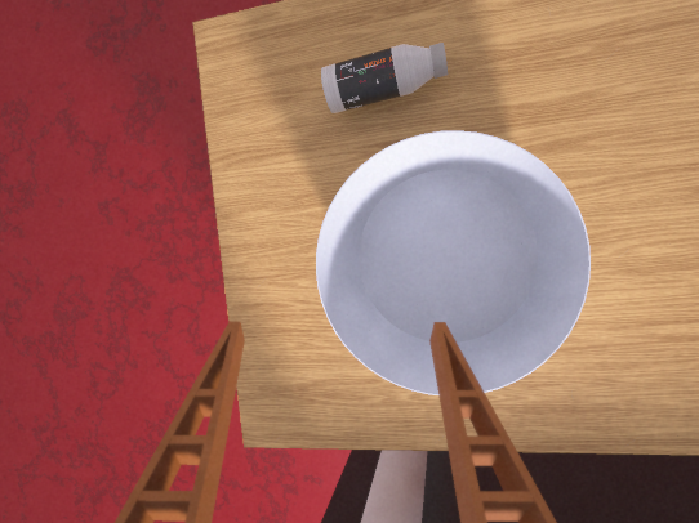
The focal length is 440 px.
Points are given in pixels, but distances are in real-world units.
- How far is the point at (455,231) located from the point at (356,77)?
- ~184 mm
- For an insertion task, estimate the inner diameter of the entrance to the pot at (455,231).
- ~209 mm
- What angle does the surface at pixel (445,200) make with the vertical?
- ~90 deg
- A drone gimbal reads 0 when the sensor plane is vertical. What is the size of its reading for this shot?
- ~77 deg
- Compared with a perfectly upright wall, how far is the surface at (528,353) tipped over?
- ~4 deg
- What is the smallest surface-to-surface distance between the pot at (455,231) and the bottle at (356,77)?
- ~75 mm
